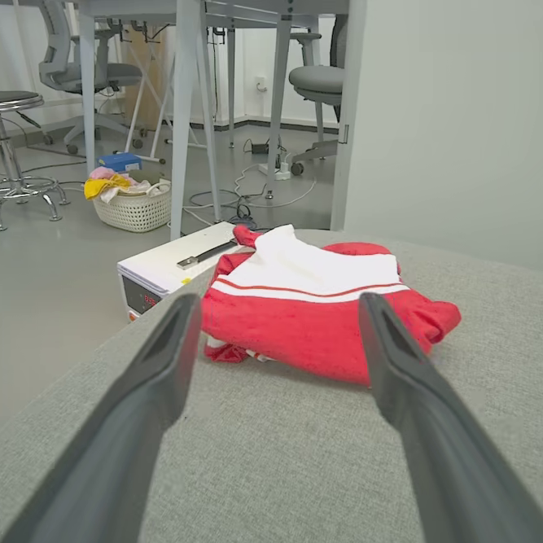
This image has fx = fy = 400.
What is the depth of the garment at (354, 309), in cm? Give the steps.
Real span ≈ 19.0 cm
Edge pixels: (209, 286), (455, 325)
Span in the image = √((455 − 209)² + (325 − 286)²) = 249 px
Distance from the camera = focal length × real span ÷ span in the image = 400 × 19.0 ÷ 249 = 30.5 cm
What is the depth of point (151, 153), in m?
2.252
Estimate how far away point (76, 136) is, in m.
2.449
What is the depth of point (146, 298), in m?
0.856
